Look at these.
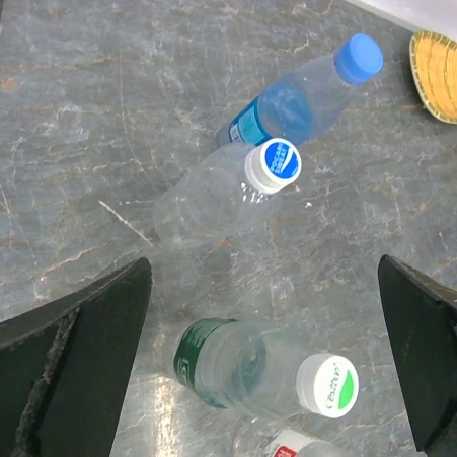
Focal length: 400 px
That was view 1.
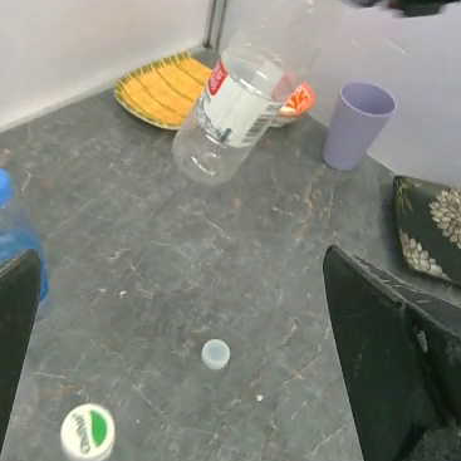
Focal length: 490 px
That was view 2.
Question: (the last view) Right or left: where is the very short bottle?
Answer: left

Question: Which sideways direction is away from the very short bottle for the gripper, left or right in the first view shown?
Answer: left

